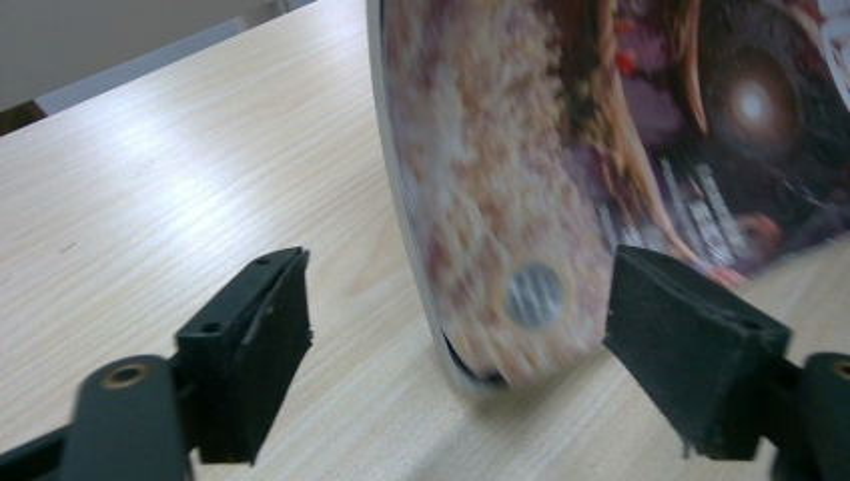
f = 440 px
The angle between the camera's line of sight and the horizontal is 47°.
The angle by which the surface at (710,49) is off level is 63°.
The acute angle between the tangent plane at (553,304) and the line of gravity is 48°.
